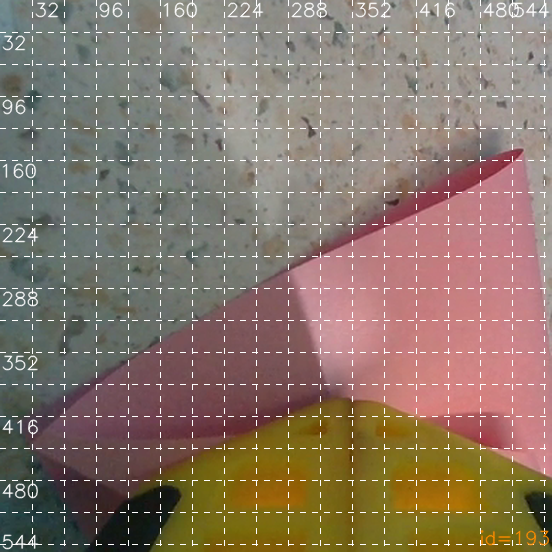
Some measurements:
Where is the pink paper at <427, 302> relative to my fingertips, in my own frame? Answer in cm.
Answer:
right 1.4 centimetres, then up 1.5 centimetres, then forward 1.7 centimetres
